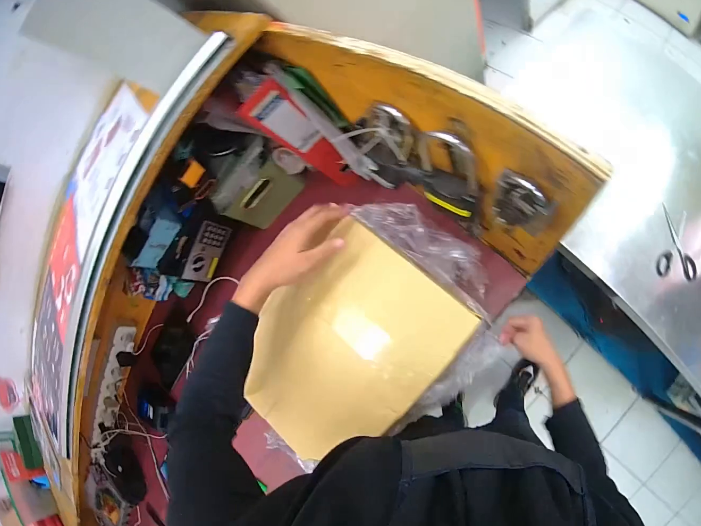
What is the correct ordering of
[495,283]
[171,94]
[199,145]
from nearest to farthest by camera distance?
[171,94], [495,283], [199,145]

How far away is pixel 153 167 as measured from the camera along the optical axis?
0.338 m

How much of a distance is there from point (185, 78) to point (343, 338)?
406 millimetres

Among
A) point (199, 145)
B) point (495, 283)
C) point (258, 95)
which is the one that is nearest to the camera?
point (258, 95)

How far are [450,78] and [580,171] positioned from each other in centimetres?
11.6

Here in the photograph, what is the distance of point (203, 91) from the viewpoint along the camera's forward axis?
0.327 meters

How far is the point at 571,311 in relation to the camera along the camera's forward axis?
0.995 metres

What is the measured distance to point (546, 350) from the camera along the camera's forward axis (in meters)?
0.432

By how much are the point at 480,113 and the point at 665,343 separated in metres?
0.532

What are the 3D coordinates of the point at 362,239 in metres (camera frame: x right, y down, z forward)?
(0.016, -0.033, 0.464)

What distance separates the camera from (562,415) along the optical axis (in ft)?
1.241

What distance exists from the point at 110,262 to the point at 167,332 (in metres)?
0.653

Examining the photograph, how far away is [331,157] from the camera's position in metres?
0.598

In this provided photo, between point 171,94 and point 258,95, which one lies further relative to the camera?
point 258,95

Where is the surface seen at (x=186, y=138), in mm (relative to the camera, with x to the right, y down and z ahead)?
(-377, -283, 634)

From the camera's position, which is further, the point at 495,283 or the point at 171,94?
the point at 495,283

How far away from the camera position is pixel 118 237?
1.166ft

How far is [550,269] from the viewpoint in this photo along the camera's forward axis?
3.395 feet

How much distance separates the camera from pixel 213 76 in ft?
1.056

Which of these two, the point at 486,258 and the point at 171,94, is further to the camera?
the point at 486,258

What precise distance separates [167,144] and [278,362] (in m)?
0.353

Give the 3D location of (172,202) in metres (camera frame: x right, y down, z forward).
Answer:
(-0.400, -0.139, 0.647)

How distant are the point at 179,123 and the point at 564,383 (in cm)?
64.1
